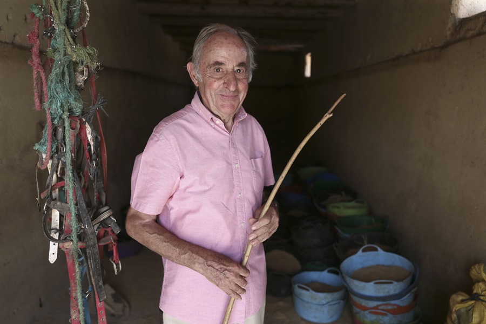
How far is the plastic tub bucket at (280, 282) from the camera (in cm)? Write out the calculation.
Edge pixels: (279, 273), (279, 297)
True span ≈ 23.3 cm
Span in the image = 297 - 273 = 24 px
Focal length ≈ 360 px
Distance from the camera = focal length * true span / span in the image = 360 * 23.3 / 24 = 349.5 cm
